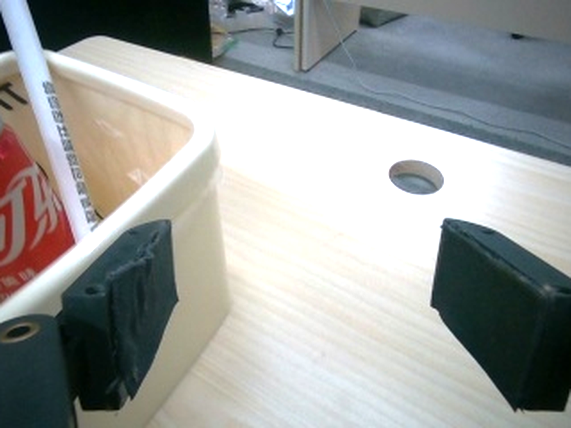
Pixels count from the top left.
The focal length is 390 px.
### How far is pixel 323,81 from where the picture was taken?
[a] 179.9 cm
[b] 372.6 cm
[a]

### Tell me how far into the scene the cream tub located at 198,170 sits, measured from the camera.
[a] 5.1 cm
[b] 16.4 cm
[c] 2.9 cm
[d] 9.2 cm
[b]

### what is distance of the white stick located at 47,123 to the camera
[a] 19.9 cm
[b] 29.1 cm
[a]

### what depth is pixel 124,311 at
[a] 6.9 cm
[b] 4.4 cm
[a]

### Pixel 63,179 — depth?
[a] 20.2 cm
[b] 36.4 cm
[a]

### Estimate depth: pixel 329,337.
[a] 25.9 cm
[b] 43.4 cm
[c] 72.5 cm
[a]

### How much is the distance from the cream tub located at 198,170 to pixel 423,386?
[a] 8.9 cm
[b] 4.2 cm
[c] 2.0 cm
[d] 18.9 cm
[d]

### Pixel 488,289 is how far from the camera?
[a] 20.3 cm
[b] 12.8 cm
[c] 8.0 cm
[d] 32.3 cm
[c]

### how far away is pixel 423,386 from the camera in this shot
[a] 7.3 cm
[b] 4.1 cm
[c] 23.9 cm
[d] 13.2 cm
[c]

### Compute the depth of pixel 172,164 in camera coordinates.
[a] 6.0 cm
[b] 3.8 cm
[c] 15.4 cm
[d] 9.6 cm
[c]

